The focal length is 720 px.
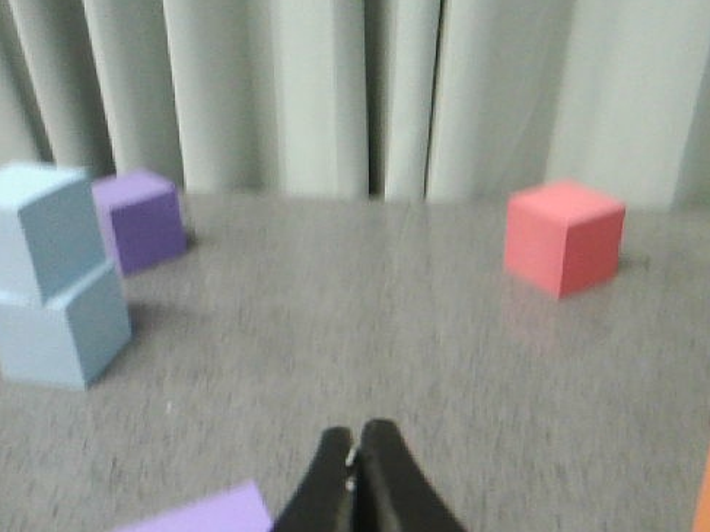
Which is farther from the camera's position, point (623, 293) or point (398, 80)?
point (398, 80)

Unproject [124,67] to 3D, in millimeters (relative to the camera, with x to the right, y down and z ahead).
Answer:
(-229, -197, 723)

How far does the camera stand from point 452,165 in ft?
2.27

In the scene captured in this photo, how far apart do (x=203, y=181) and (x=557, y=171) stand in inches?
14.24

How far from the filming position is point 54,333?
0.45 m

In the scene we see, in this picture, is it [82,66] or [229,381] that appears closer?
[229,381]

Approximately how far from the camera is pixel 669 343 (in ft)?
1.58

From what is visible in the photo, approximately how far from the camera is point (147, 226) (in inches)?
23.37

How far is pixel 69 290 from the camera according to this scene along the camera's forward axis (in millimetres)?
449

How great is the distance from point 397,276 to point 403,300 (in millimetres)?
39

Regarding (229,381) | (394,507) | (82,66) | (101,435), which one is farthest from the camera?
(82,66)

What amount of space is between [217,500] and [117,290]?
9.35 inches

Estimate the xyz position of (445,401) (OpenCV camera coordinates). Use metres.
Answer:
(0.055, 0.083, 0.437)

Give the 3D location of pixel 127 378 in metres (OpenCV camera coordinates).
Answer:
(-0.149, 0.074, 0.470)

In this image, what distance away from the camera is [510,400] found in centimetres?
43.6

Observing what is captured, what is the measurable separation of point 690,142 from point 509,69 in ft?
0.57

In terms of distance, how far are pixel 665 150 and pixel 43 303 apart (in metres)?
0.53

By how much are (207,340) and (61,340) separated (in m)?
0.10

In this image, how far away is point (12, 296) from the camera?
44.3cm

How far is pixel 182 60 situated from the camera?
693 millimetres

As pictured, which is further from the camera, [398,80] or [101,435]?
[398,80]

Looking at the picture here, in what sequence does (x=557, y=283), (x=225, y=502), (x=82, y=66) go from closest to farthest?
1. (x=225, y=502)
2. (x=557, y=283)
3. (x=82, y=66)

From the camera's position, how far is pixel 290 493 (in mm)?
375
